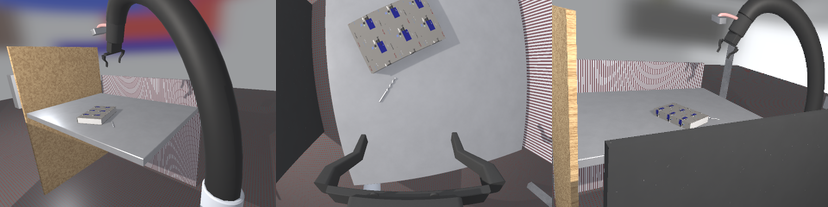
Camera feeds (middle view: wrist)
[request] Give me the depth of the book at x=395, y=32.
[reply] 14.2 inches
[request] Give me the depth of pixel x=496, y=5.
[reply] 16.2 inches
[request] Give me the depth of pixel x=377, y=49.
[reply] 14.3 inches
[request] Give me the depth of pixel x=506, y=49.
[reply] 17.5 inches
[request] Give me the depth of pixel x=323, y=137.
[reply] 40.8 inches
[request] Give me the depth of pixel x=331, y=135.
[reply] 41.0 inches
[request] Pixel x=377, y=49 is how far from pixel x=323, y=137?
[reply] 37.3 inches
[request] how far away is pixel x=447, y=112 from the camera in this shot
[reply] 17.7 inches
